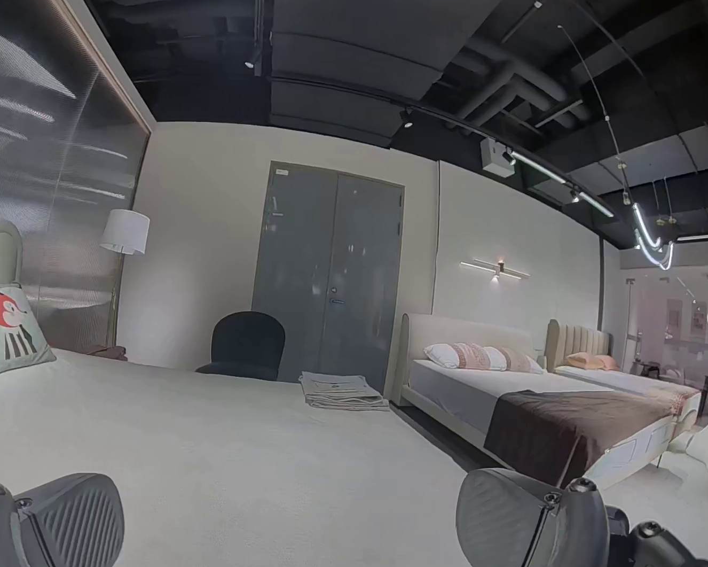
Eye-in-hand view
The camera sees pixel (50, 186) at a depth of 1.2 m.
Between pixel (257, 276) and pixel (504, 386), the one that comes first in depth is pixel (504, 386).
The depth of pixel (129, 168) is 2.3 m.
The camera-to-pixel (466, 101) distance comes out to 3.1 m.
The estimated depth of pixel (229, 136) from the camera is 2.8 m.
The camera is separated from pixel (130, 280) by 2.3 m.
